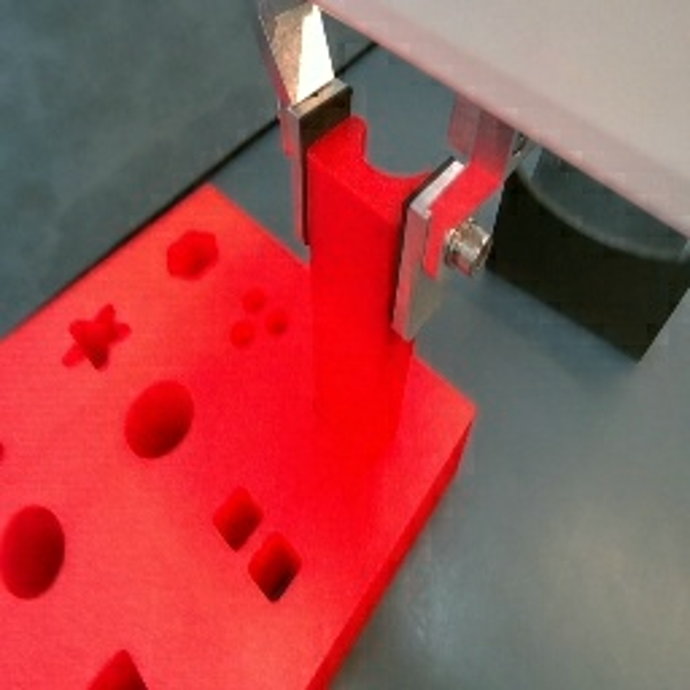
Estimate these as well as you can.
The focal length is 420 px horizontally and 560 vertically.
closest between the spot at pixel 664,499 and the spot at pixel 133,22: the spot at pixel 664,499
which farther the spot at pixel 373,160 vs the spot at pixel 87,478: the spot at pixel 373,160
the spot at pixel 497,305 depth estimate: 12 inches
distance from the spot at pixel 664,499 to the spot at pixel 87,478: 12 inches
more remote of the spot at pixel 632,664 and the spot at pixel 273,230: the spot at pixel 273,230
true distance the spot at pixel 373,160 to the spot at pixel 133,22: 9 inches
